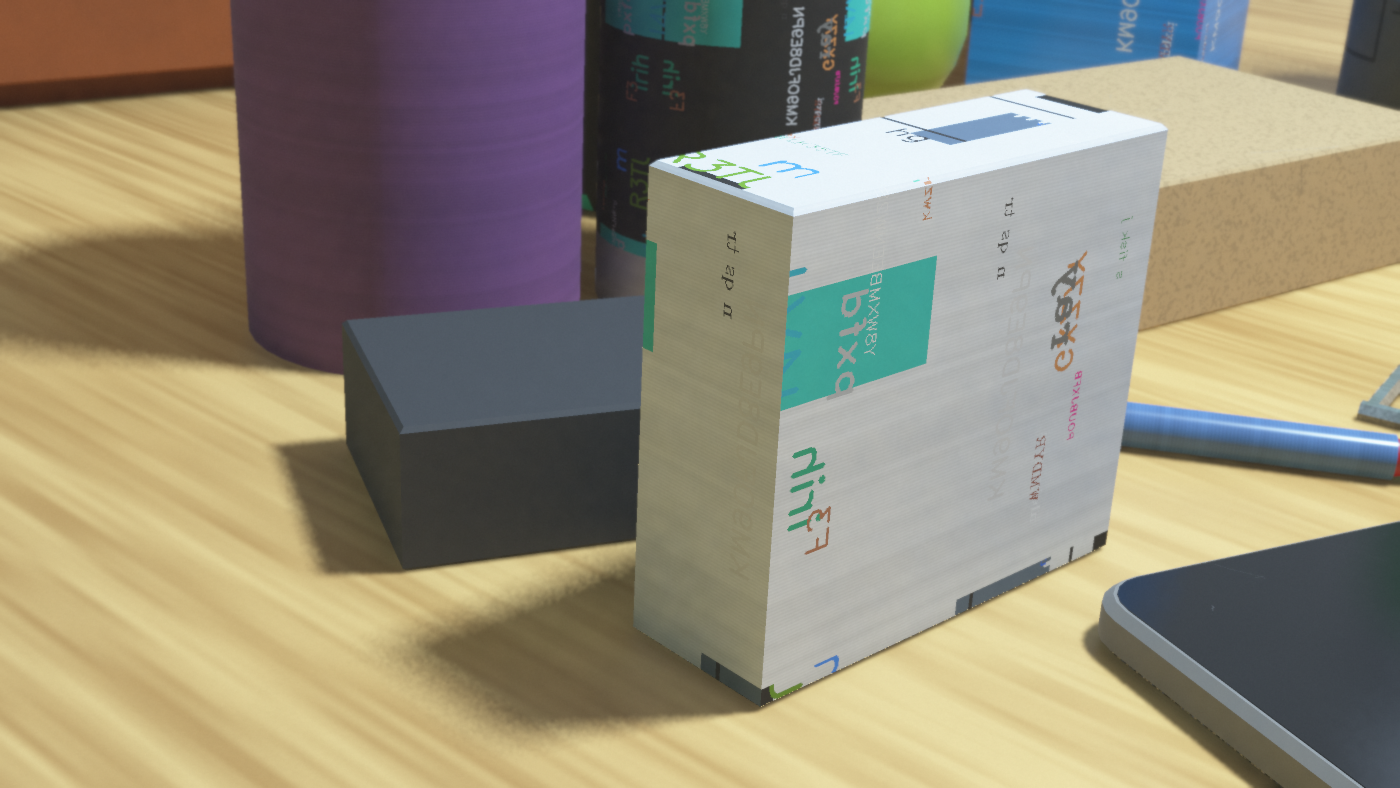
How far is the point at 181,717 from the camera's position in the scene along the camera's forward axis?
9.43 inches

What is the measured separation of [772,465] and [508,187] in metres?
0.130

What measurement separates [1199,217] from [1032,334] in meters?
0.148

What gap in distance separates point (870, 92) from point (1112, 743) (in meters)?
0.304

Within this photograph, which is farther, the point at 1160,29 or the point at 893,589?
the point at 1160,29

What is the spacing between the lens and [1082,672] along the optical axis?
0.855ft

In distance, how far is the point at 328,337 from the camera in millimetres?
350

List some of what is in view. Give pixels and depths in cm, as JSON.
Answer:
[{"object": "box", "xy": [882, 375], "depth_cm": 24.1}]

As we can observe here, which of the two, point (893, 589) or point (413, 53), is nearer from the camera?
point (893, 589)

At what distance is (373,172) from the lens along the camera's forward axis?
0.335 meters

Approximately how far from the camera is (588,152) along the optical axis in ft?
1.472

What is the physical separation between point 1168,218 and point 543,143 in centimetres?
13.9

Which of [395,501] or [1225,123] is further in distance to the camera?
[1225,123]

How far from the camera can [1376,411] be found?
0.351m

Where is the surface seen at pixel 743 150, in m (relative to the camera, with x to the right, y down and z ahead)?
(0.006, -0.033, 0.244)

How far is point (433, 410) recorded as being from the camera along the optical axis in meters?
0.276

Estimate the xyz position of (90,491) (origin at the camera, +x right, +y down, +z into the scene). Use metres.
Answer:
(-0.103, 0.016, 0.300)

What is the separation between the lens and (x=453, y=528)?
0.915 ft
